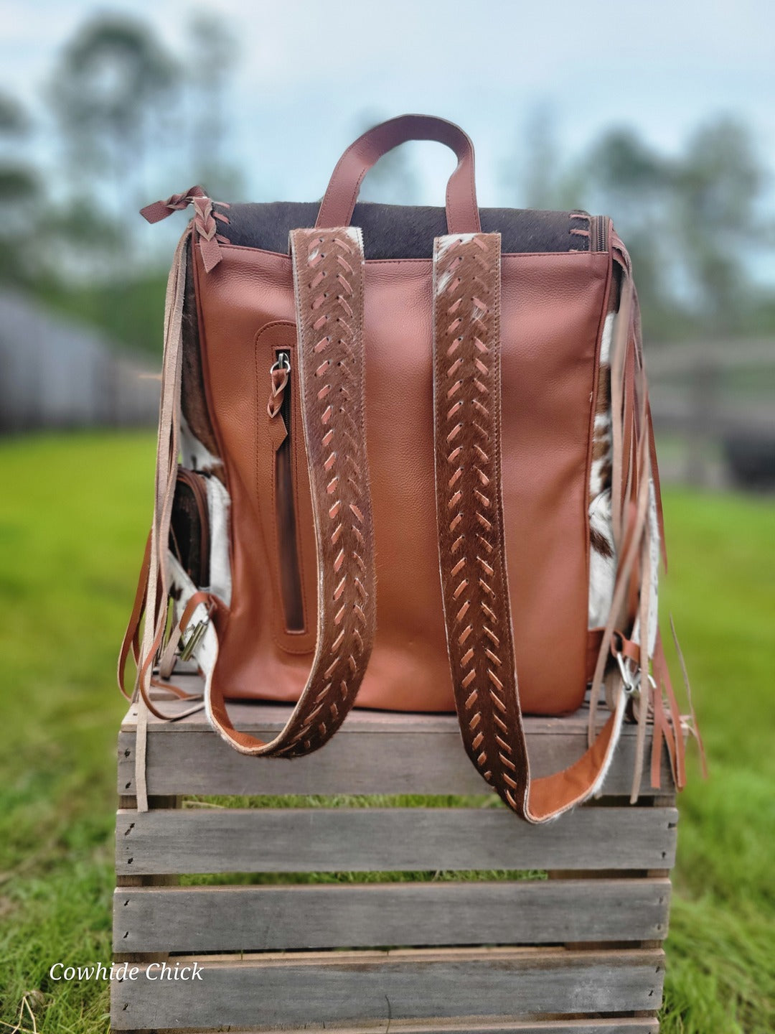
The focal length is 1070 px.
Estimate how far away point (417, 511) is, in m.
0.870
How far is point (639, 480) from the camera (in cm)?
83.9
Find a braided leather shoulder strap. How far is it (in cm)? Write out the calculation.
Location: (486, 536)
Endpoints: (445, 238), (524, 817)
Apparent size = √((524 − 445)² + (817 − 238)²) = 584 px
Physical size ≈ 45.1 cm
Distance from the camera = focal length × physical size / apparent size = 1070 × 45.1 / 584 = 82.6 cm
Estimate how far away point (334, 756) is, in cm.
88.5
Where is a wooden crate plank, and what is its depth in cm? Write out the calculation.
Location: (389, 840)
Endpoints: (116, 840), (674, 840)
Apparent size = 674 − 116 = 558 px
Physical size ≈ 46.1 cm
Distance from the camera = focal length × physical size / apparent size = 1070 × 46.1 / 558 = 88.4 cm
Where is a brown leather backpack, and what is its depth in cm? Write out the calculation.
Location: (409, 472)
Endpoints: (331, 177), (528, 818)
Apparent size = √((528 − 331)² + (818 − 177)²) = 671 px
Physical size ≈ 54.4 cm
Distance from the camera = focal length × physical size / apparent size = 1070 × 54.4 / 671 = 86.7 cm
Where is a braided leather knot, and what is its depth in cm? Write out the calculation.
Location: (199, 220)
Endpoints: (166, 199), (227, 243)
Apparent size = √((227 − 166)² + (243 − 199)²) = 75 px
Physical size ≈ 6.1 cm
Distance from the camera = focal length × physical size / apparent size = 1070 × 6.1 / 75 = 87.0 cm
